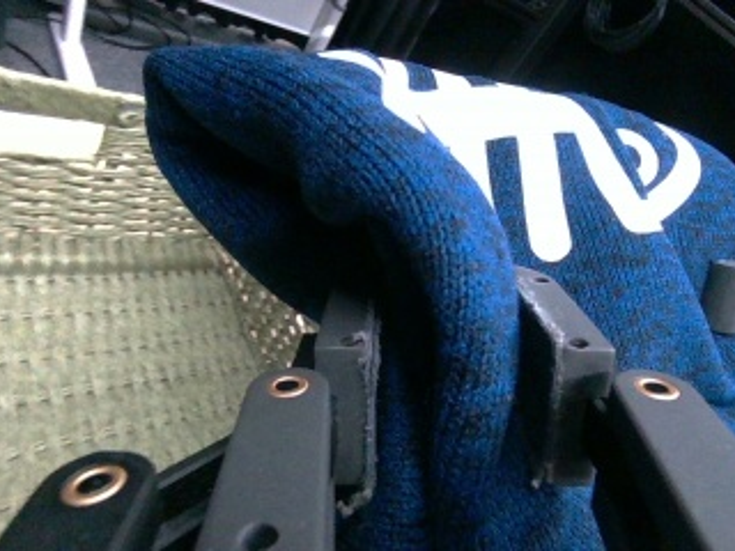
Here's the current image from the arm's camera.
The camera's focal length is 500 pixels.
Question: distance from camera to the spot at (504, 97)? No need to be exact.
Answer: Looking through the camera, the spot at (504, 97) is about 151 millimetres away.

Question: distance from camera to the basket at pixel (49, 311)? No need to be exact.
Answer: Looking through the camera, the basket at pixel (49, 311) is about 301 millimetres away.

Question: distance from camera to the spot at (621, 76)? No need to be exact.
Answer: Looking through the camera, the spot at (621, 76) is about 1456 millimetres away.

Question: distance from camera to the spot at (423, 219)? No need to be exact.
Answer: Looking through the camera, the spot at (423, 219) is about 78 millimetres away.

Question: distance from camera to the spot at (233, 150)? No need to be exact.
Answer: Looking through the camera, the spot at (233, 150) is about 104 millimetres away.

